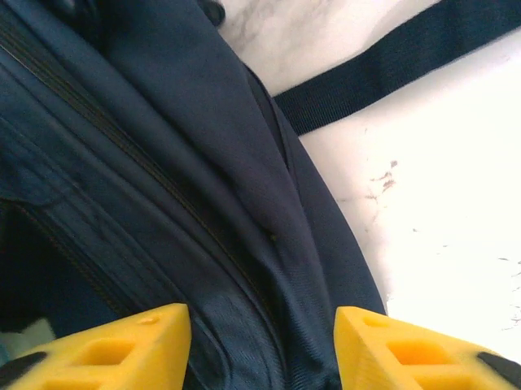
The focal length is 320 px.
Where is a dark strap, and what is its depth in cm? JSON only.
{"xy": [391, 65], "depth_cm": 14.5}
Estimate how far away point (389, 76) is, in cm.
14.6
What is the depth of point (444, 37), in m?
0.136
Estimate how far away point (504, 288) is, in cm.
15.5
